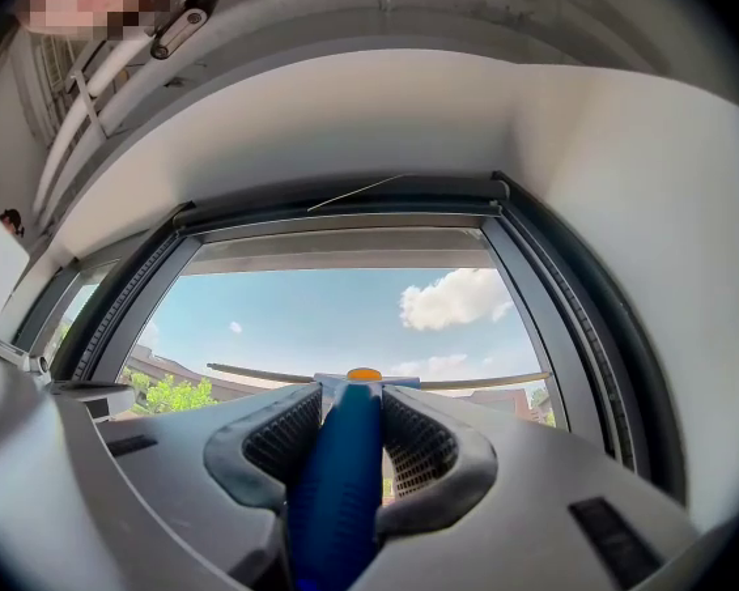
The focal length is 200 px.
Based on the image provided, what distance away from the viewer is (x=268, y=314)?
425 millimetres

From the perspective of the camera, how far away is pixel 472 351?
0.346 meters

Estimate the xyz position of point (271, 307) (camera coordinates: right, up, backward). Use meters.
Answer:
(-0.233, -0.031, -0.433)

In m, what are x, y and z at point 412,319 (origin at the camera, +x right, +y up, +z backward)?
(0.087, -0.049, -0.392)

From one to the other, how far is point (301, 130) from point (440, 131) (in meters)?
0.299

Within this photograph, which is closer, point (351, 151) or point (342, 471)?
point (342, 471)

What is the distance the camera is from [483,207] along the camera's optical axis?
1.128 ft

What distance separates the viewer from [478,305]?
383mm

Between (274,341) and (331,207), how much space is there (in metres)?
0.311

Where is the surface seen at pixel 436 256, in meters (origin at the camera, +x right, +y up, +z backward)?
(0.156, 0.089, -0.445)

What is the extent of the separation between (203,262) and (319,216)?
0.418 meters

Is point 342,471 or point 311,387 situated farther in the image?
point 311,387

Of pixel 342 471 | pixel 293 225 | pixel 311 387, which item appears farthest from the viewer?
pixel 293 225

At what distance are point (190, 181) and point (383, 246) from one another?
0.585 meters

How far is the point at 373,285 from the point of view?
0.436m

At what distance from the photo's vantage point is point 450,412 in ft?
0.218

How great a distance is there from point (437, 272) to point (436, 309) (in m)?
0.089

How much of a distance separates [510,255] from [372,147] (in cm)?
36.2

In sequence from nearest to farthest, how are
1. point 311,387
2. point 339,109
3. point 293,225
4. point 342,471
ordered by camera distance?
point 342,471
point 311,387
point 339,109
point 293,225

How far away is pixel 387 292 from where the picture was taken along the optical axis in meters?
0.426

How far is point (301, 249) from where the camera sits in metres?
0.475

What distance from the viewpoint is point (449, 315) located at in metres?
0.387
